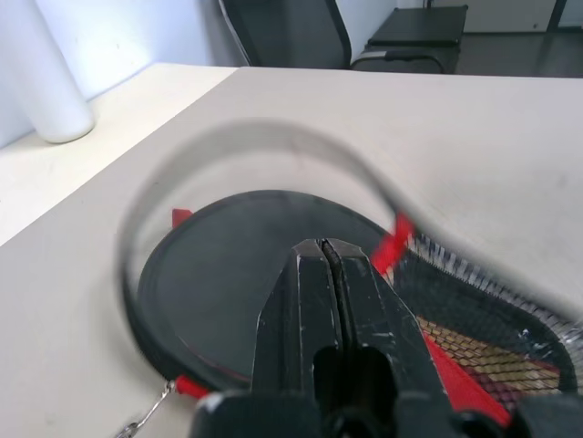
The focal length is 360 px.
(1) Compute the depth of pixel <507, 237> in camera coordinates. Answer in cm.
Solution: approx. 27 centimeters
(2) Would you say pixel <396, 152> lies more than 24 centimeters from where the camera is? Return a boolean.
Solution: true
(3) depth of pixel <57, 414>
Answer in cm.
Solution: approx. 20 centimeters
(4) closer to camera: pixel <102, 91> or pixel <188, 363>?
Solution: pixel <188, 363>
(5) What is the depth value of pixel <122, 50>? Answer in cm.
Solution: approx. 63 centimeters
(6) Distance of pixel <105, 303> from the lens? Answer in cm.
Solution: approx. 26 centimeters
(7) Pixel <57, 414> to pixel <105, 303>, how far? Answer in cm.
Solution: approx. 8 centimeters
